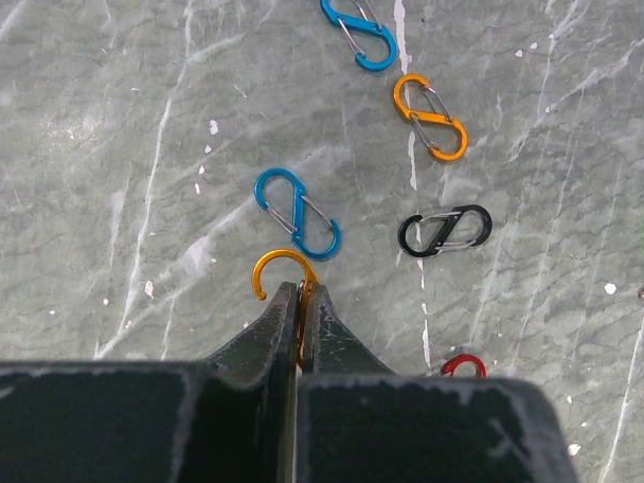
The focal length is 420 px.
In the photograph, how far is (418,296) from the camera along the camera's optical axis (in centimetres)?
21.8

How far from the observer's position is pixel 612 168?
0.24 m

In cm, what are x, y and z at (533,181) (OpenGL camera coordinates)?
(11.9, 3.4, -23.1)

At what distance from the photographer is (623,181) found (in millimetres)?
242

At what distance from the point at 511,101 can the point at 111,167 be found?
0.694ft

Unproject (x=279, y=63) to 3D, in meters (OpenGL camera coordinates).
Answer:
(-0.021, 0.089, -0.207)

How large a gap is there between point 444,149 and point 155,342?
176mm

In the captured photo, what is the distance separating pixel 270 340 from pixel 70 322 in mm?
143

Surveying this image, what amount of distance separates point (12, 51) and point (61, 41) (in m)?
0.02

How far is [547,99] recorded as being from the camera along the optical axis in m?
0.23

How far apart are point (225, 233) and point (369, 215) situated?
73 millimetres

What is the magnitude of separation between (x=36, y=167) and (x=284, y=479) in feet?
0.59

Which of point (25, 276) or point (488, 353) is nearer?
point (25, 276)

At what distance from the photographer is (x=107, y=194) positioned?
192mm

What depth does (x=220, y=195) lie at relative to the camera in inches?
7.91

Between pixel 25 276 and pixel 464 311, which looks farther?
pixel 464 311

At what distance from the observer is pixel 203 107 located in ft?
0.66

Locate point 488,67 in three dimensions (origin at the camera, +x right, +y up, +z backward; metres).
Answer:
(0.092, 0.096, -0.228)

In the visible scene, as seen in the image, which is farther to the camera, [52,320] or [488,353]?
[488,353]

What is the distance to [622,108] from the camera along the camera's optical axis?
24.3cm

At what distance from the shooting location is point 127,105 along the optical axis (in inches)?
7.63
